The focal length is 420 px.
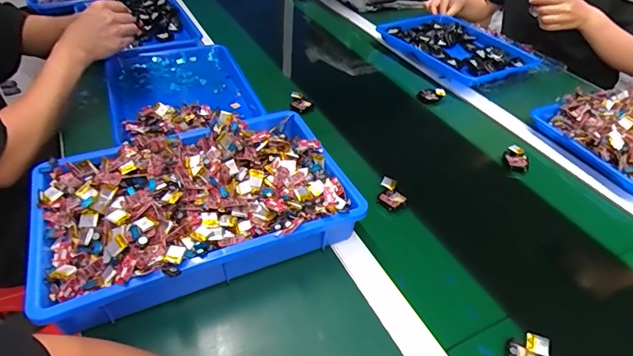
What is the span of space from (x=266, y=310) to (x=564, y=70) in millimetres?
887

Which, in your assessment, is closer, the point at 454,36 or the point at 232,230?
the point at 232,230

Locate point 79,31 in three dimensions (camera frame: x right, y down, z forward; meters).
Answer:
(-0.402, -0.250, 0.707)

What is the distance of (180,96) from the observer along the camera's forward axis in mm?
782

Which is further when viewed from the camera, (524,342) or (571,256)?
(571,256)

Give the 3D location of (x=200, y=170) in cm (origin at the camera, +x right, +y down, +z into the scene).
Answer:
(-14.5, -0.9, 52.0)

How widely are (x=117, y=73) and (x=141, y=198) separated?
0.476m

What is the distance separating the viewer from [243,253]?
0.455 m

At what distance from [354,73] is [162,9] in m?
0.544

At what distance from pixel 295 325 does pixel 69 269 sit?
248 millimetres

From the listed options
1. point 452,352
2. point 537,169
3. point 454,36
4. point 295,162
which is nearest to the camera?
point 452,352

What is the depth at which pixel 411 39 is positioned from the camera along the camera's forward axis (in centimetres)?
95.3

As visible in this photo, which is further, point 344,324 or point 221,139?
point 221,139

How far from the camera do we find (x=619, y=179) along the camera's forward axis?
2.123 ft

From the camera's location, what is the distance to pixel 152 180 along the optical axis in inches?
19.76

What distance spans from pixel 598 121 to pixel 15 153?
935 millimetres

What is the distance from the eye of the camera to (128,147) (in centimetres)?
55.7

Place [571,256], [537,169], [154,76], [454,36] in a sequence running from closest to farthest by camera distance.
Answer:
[537,169]
[154,76]
[454,36]
[571,256]

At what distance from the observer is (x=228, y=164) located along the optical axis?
1.784 feet

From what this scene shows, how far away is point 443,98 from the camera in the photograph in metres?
0.841

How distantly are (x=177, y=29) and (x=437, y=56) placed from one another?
62.5cm

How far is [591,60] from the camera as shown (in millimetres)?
1024

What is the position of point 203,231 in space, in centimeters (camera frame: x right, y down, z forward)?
(-12.5, 6.0, 46.1)
